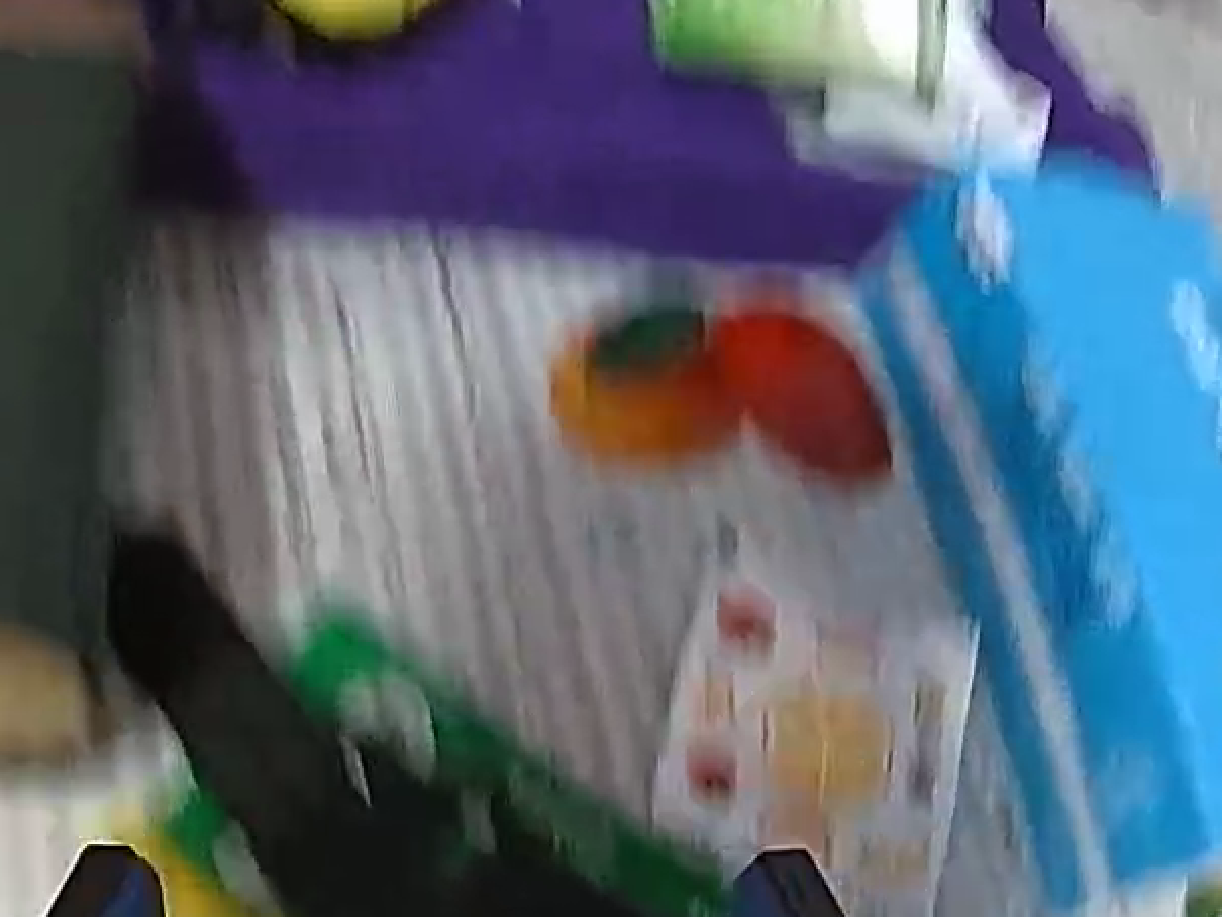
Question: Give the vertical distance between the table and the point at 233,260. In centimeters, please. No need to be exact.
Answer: 0

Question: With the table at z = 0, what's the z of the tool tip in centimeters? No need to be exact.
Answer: 7

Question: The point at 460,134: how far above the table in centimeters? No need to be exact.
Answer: 3

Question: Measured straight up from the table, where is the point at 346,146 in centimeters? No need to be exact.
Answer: 3

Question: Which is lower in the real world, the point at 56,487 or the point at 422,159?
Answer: point at 422,159

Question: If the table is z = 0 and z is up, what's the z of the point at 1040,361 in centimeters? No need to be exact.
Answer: 5

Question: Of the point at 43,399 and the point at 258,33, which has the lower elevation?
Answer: point at 258,33

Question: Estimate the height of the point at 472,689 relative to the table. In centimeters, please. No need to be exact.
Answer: 0

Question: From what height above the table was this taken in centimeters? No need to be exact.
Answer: 20

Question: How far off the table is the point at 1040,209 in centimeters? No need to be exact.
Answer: 6

